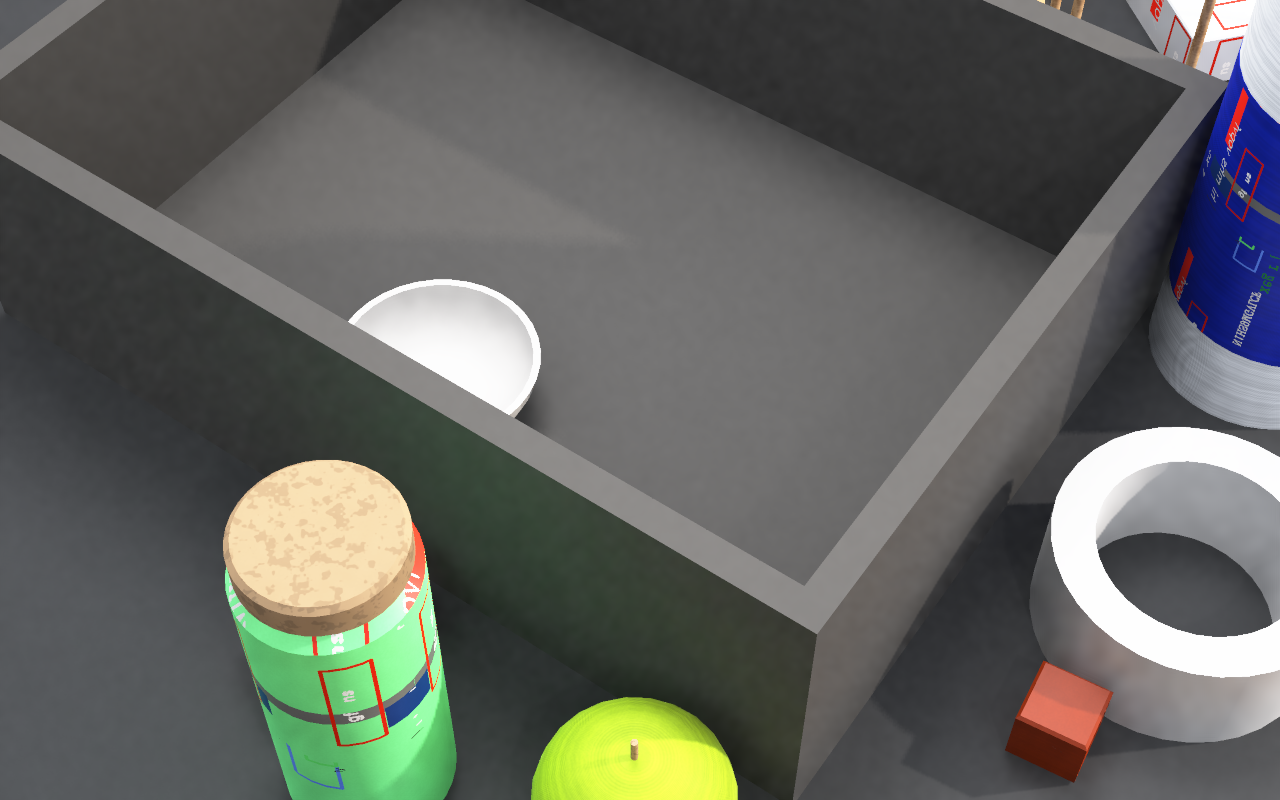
How far from the camera would you say the cube located at <1058, 721> is? Answer in inches. Digits only.
26.4
Estimate the camera's range to the jar located at <341, 634>. Answer in inches. Digits only.
22.2
Let me check the distance from the jar located at <341, 634> to the cube located at <1058, 721>. Answer in inches. Digits only.
10.3
Point <234, 187>: less than 15 inches from camera? (Y/N)
N
Given point <544, 187> and point <377, 538>, return the one farther from the camera.
point <544, 187>
What's the depth of point <1167, 341> in this frame? Answer in inches. Digits only.
31.0
